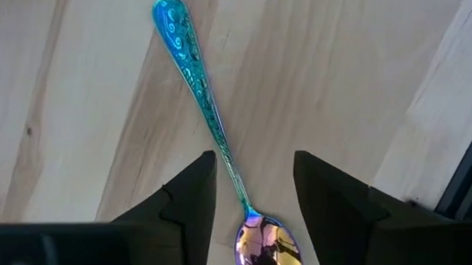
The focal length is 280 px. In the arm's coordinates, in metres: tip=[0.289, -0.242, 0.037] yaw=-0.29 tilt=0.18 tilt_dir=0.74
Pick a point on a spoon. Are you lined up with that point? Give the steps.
Spoon: at (202, 102)
Where the gripper would land: (243, 137)
Gap right in the picture: about -0.021 m
Gap up in the picture: about 0.019 m
Picture right, in the arm's axes = (cos(yaw), sin(yaw)) = (cos(-0.29), sin(-0.29)) = (0.958, -0.286)
Picture up, in the arm's axes = (-sin(yaw), cos(yaw)) = (0.286, 0.958)
Move = gap right * picture right + gap up * picture up = -0.021 * (0.958, -0.286) + 0.019 * (0.286, 0.958) = (-0.015, 0.024) m
New position = tip + move = (0.289, -0.242) + (-0.015, 0.024) = (0.274, -0.218) m
Distance to move = sqrt((-0.015)^2 + 0.024^2) = 0.028 m
Lined up (within 0.02 m)? 0.028 >= 0.02, so no
